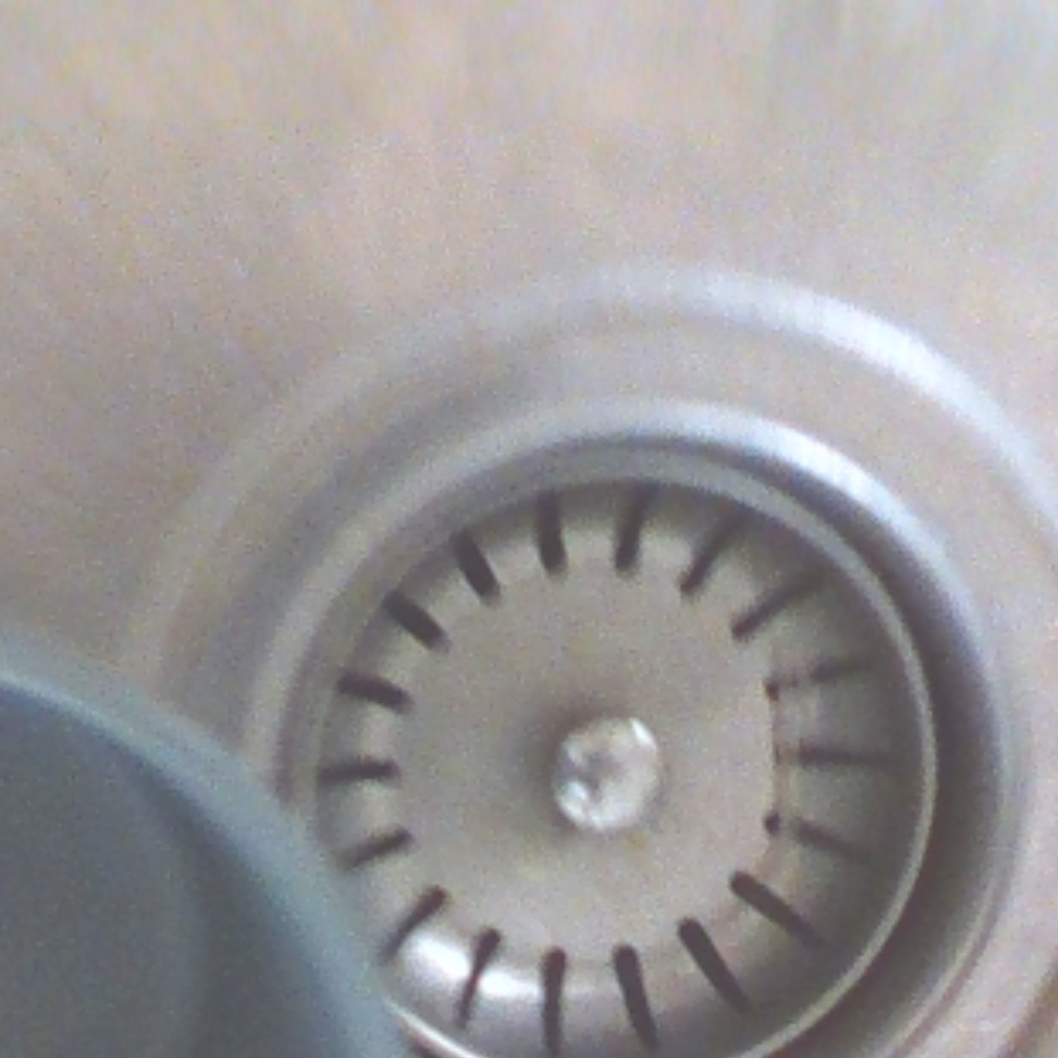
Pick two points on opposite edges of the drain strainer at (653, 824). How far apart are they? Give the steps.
Real size: about 7.6 cm
Opposite edges: (494, 506), (768, 1053)
Apparent size = sqrt((768 - 494)^2 + (1053 - 506)^2) = 612 px
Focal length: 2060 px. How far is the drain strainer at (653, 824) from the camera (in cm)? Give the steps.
Distance = focal length * real size / apparent size = 2060 * 7.6 / 612 = 25.6 cm
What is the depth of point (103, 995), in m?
0.242
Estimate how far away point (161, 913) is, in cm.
23.9
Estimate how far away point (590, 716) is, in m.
0.241
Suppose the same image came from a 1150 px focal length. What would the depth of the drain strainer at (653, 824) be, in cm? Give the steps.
Distance = focal length * real size / apparent size = 1150 * 7.6 / 612 = 14.3 cm
